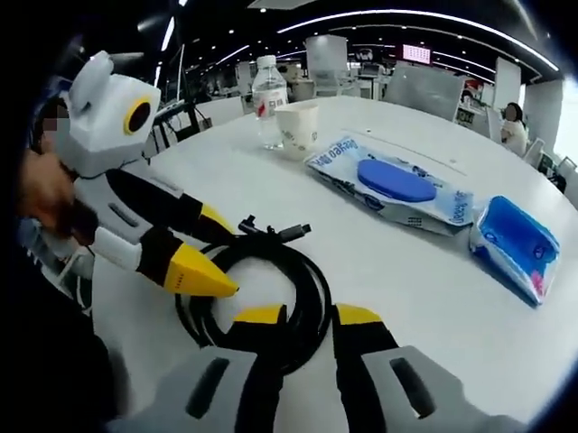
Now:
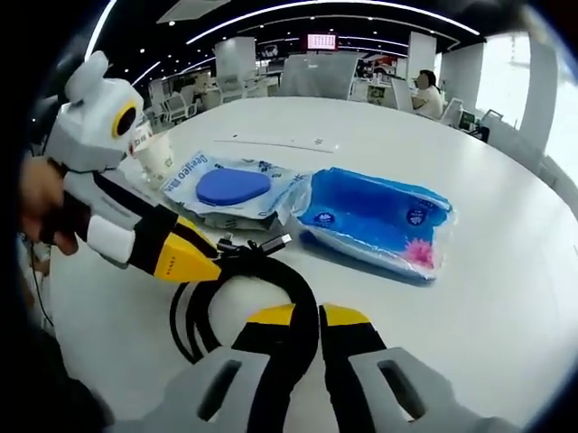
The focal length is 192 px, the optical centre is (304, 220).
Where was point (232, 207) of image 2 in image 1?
moved
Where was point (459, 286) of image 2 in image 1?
[437, 301]
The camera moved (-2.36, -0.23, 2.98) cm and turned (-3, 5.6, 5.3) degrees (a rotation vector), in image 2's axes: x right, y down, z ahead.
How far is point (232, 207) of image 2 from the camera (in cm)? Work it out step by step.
Same point in image 1: it moved, so can't triangulate
Estimated depth ≈ 20.7 cm
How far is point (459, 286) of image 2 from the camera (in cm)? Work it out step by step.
Same point in image 1: (437, 301)
Lens distortion: too large to triangulate
Estimated depth ≈ 12.9 cm
